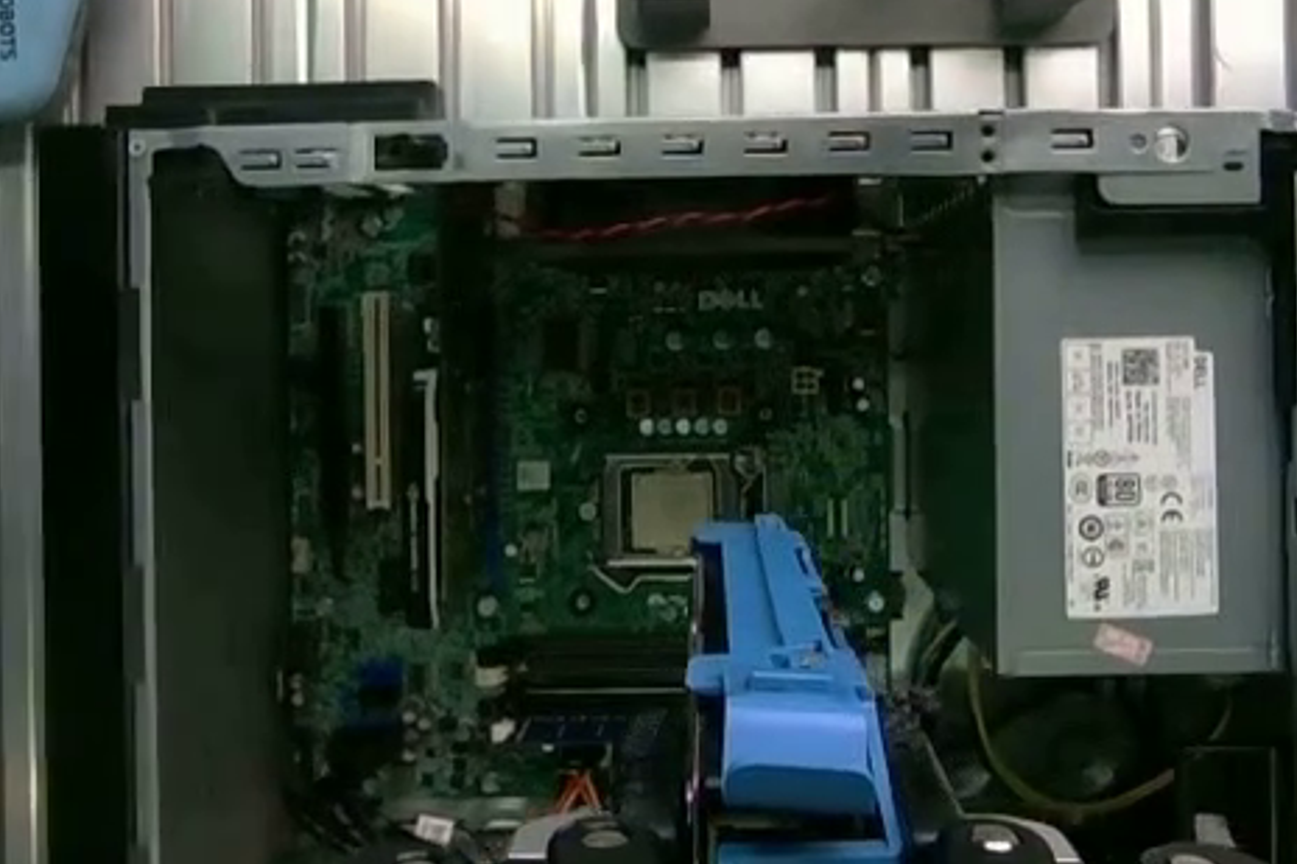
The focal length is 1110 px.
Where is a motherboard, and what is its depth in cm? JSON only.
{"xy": [490, 616], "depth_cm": 44.7}
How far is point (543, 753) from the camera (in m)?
0.443
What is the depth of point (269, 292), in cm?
43.1
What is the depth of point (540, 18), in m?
0.463
